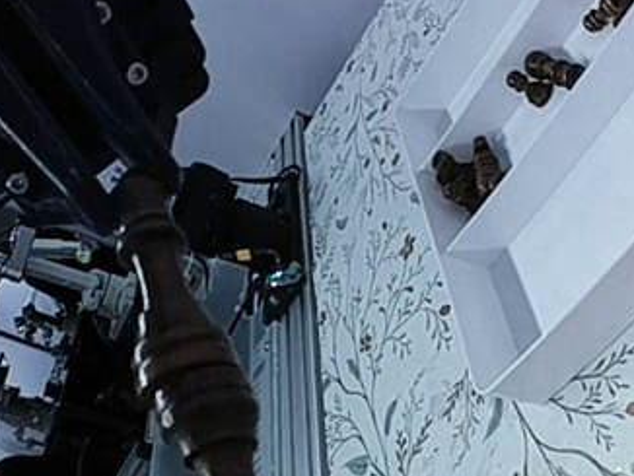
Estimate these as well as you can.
1. distance from camera to point (277,447)?
around 56.1 cm
2. distance from camera to point (290,434)?
around 54.8 cm
3. distance from camera to point (522,107)?
around 39.6 cm
